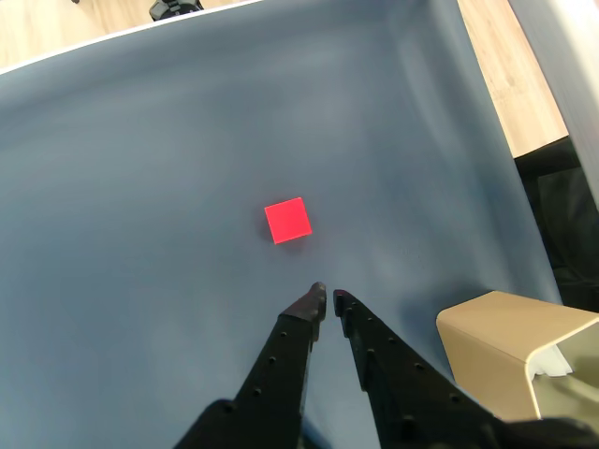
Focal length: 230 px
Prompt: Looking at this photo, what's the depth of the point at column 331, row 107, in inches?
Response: The point at column 331, row 107 sits about 8.6 in away.

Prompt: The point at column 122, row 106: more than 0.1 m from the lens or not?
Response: Yes

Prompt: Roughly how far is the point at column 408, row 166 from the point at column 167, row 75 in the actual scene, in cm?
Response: ~23.8 cm

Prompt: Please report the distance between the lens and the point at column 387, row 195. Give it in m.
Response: Estimated at 0.218 m.

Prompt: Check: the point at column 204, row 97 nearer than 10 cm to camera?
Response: No

